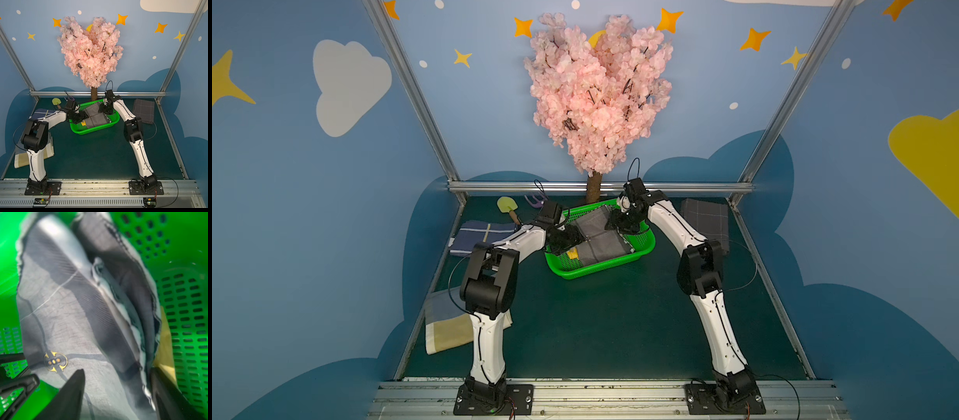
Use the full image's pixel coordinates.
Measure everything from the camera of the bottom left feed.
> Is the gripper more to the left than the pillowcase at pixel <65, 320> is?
no
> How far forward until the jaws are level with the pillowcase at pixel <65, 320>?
3.5cm
